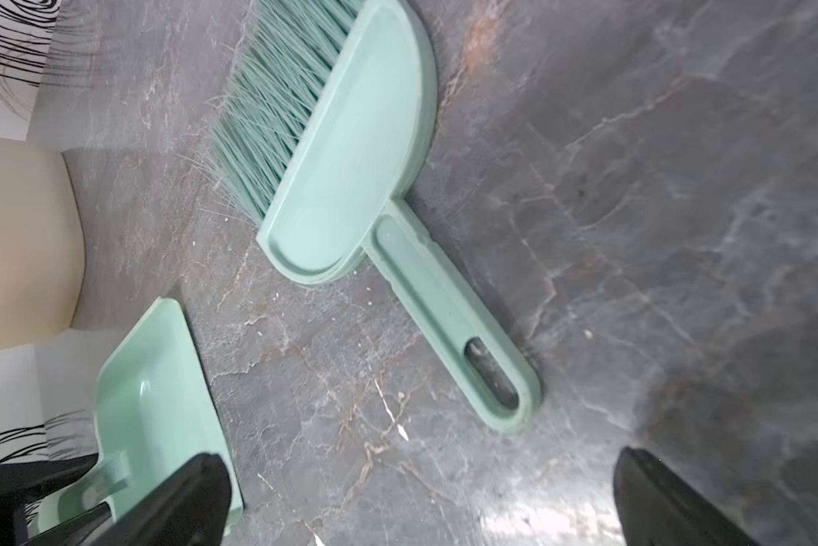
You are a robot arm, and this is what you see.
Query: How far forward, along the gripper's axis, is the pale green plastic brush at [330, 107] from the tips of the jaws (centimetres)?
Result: 10.5 cm
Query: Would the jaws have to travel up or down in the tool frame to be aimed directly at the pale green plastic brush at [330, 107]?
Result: Up
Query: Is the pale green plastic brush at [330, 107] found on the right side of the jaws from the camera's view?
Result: No
